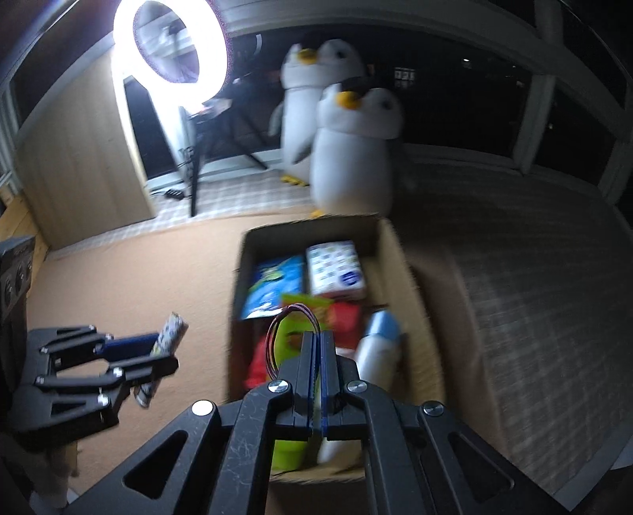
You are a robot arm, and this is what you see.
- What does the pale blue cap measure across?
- 2.9 centimeters
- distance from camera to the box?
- 28.3 centimeters
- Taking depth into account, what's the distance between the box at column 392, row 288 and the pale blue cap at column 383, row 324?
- 7.6 centimeters
